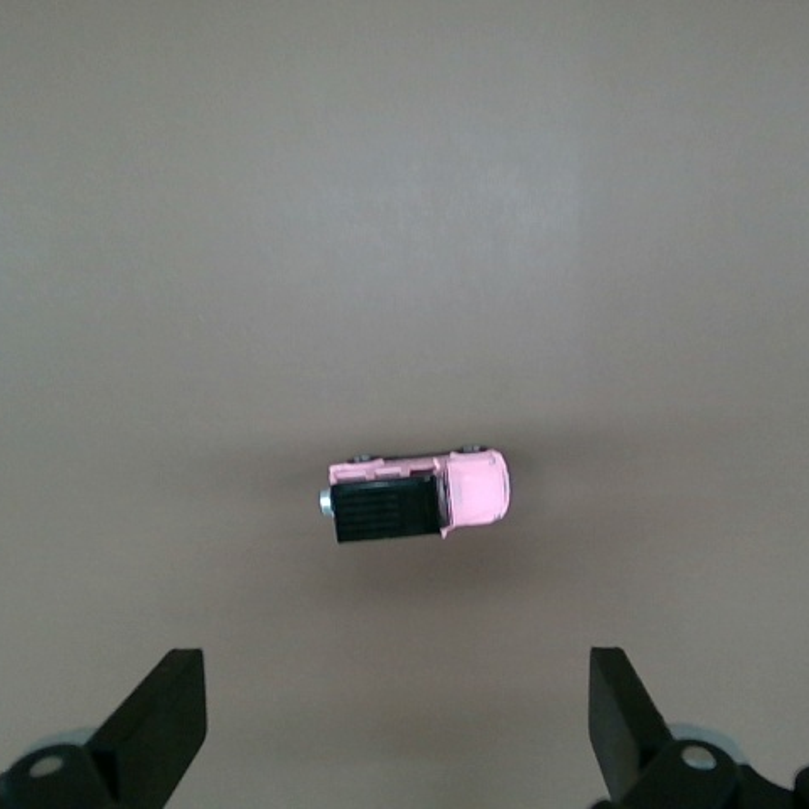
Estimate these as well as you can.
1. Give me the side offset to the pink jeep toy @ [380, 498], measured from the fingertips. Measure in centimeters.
Close to 3.0 cm left.
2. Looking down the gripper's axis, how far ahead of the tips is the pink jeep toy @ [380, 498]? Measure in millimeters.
272 mm forward.
